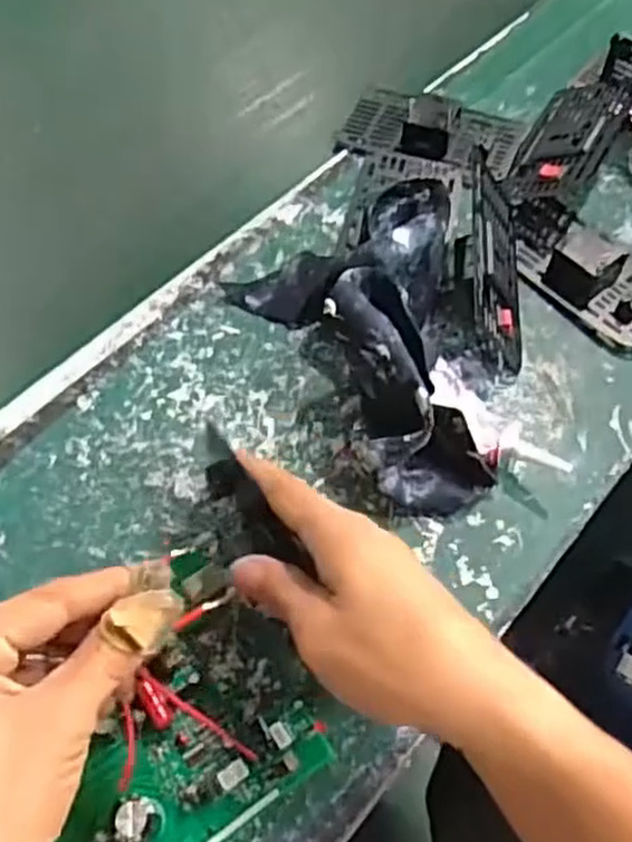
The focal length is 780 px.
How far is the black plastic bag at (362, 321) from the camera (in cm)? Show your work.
Opposite edges: (304, 252), (454, 514)
True span ≈ 17.2 cm
Span in the image = √((454 - 304)² + (514 - 252)²) = 302 px
Distance from the camera = focal length · true span / span in the image = 780 · 17.2 / 302 = 44.4 cm
